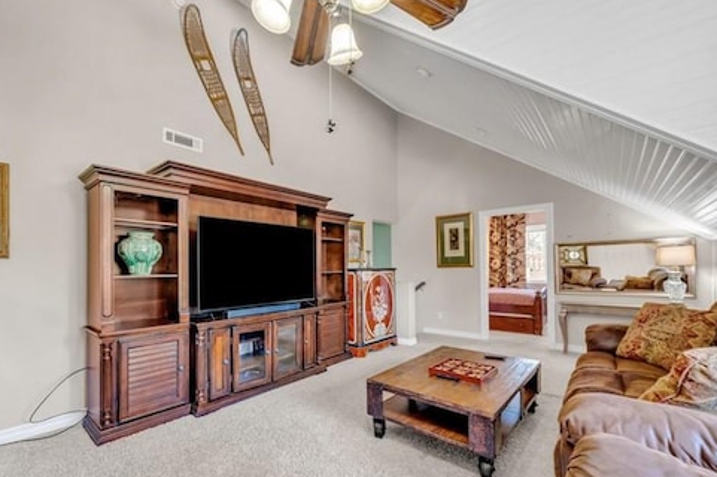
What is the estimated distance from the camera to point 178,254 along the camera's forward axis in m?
2.53

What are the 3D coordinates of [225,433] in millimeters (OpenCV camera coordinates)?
(-932, 1355, 2124)

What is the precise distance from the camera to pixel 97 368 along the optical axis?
2042 millimetres

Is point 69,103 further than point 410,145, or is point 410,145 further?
point 410,145

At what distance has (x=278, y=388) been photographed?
9.77 feet

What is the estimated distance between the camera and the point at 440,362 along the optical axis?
2.55 m

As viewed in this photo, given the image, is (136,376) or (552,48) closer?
(552,48)

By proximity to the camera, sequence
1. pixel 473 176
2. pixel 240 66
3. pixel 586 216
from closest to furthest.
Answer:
pixel 240 66 < pixel 586 216 < pixel 473 176

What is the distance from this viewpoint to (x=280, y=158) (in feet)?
13.6

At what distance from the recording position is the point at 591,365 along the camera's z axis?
2.42 meters

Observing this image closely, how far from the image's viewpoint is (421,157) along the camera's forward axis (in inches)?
245

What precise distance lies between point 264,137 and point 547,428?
12.4ft

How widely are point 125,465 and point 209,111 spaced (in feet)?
10.1

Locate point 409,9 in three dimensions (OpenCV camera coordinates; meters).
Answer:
(0.22, -1.11, 1.82)

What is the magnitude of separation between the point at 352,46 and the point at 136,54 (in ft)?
6.27

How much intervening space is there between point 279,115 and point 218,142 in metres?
1.00

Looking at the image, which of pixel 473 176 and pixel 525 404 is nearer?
pixel 525 404

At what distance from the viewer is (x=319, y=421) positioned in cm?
236

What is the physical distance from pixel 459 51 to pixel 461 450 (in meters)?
2.33

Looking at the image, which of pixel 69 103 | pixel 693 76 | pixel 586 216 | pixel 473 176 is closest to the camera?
pixel 693 76

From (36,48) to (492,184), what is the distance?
5.47 metres

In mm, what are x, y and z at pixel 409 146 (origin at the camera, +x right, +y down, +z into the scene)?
(812, -1575, 6342)

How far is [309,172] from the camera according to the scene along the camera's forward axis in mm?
4547
